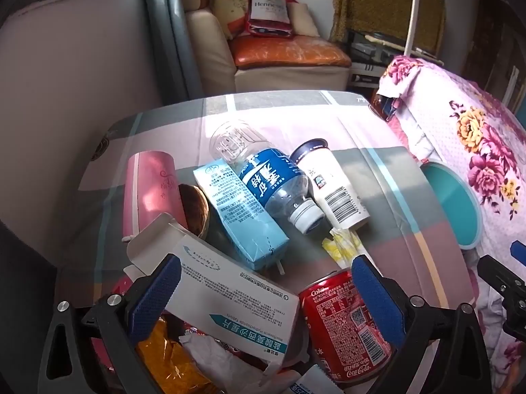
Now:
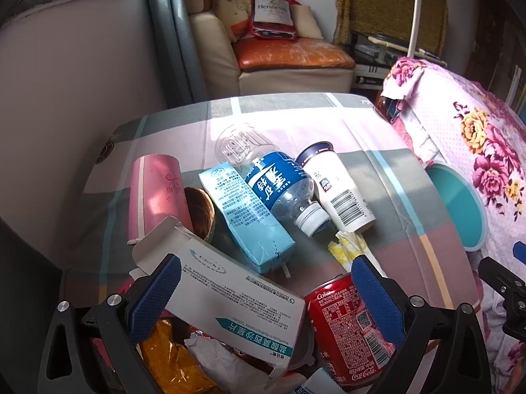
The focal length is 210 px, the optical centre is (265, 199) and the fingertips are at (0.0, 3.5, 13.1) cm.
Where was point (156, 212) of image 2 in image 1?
[150, 209]
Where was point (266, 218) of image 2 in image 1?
[259, 215]
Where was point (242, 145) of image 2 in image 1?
[237, 142]
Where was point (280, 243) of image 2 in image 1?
[273, 239]
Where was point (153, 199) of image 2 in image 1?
[147, 196]
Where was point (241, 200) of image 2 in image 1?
[235, 196]
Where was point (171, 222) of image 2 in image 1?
[165, 218]
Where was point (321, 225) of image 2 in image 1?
[315, 222]
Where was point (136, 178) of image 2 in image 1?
[130, 175]
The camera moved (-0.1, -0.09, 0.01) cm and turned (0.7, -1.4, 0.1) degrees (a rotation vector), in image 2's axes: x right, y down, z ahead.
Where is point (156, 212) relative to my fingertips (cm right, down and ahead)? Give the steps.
Same point in image 1: (150, 209)
Lens distortion: too large to triangulate
Depth by eye ≈ 16.7 cm
Right of the camera ≈ -9.6 cm
Down from the camera ≈ 1.1 cm
From the fingertips = (right, down, depth) - fingertips = (-9.6, 1.1, 16.7) - (0.0, 3.5, 13.1) = (-9.6, -2.4, 3.6) cm
Between the fingers? no
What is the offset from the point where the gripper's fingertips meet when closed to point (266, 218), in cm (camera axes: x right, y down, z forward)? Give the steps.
Same point in image 1: (259, 215)
Lens distortion: small
Without the rotation = (259, 215) rotated by (-0.7, 1.4, -0.1) degrees = (264, 218)
Parallax in x = 264 - 266 = -2 px, too small to triangulate
Depth by eye ≈ 18.7 cm
Right of the camera = (x - centre x) * depth / focal length = (266 - 265) * 18.7 / 210 = 0.1 cm
Down from the camera = (y - centre y) * depth / focal length = (218 - 199) * 18.7 / 210 = 1.7 cm
From the fingertips = (right, down, depth) - fingertips = (0.1, 1.7, 18.7) - (0.0, 3.5, 13.1) = (0.1, -1.8, 5.6) cm
Between the fingers? no
